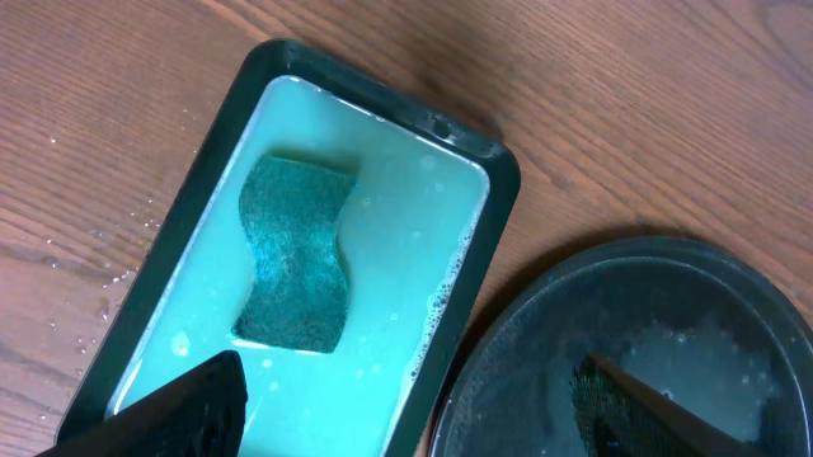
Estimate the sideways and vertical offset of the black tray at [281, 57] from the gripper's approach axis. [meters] 0.081 left, 0.055 up
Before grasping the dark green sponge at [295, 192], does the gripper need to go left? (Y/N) Y
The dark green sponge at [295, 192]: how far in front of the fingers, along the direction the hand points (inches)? 6.6
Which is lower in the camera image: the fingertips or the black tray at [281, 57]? the fingertips
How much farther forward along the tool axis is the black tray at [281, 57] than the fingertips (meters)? 0.212
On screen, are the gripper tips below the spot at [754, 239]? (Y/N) Y
